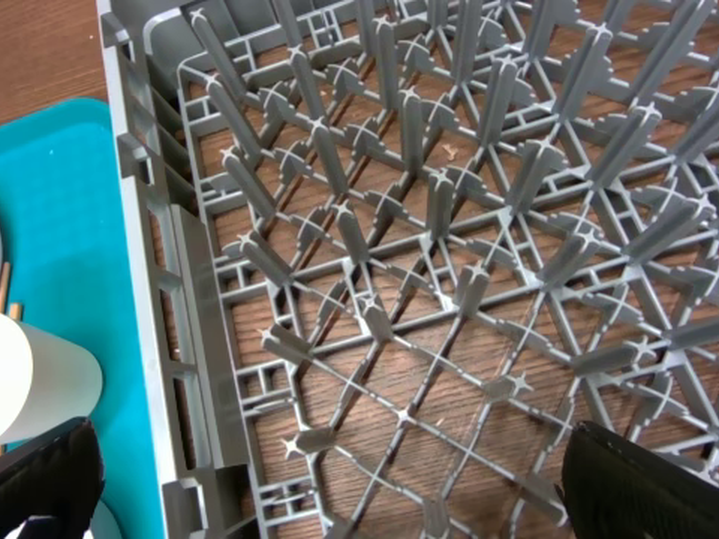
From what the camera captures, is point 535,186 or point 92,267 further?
point 92,267

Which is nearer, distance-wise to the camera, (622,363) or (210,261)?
(622,363)

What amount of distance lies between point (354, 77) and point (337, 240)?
0.118m

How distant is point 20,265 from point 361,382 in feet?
0.939

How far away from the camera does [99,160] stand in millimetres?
385

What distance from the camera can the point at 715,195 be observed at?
0.999ft

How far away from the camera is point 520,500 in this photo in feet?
0.907

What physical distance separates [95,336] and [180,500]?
177 millimetres

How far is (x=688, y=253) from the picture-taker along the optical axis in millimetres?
301

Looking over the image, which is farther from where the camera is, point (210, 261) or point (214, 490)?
point (210, 261)

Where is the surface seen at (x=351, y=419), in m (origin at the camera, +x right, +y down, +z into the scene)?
(-0.006, 0.093, 0.301)

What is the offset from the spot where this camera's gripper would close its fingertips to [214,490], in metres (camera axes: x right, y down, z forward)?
(-0.067, 0.077, 0.146)

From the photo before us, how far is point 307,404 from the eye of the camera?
0.306m

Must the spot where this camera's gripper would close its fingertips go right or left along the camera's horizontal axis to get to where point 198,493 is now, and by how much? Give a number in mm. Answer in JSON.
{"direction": "left", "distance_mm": 71}

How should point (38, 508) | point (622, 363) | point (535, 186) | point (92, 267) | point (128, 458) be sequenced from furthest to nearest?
point (92, 267) > point (128, 458) > point (535, 186) > point (622, 363) > point (38, 508)

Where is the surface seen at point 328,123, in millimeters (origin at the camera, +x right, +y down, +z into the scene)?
(-23, -105, 350)

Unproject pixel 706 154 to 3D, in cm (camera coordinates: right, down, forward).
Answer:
(21.6, -7.2, 31.5)

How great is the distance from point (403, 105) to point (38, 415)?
265 millimetres

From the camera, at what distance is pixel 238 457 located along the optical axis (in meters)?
0.270

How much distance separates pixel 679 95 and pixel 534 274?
0.149m

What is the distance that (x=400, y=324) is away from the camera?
1.001ft

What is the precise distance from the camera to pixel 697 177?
314mm

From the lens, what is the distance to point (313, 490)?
0.283 m

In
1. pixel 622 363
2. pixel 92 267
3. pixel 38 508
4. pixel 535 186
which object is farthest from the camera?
pixel 92 267

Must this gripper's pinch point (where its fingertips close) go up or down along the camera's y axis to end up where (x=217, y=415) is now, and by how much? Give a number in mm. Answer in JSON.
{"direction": "down", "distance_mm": 45}

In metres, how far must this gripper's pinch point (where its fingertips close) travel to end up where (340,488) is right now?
0.219

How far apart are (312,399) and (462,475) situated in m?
0.099
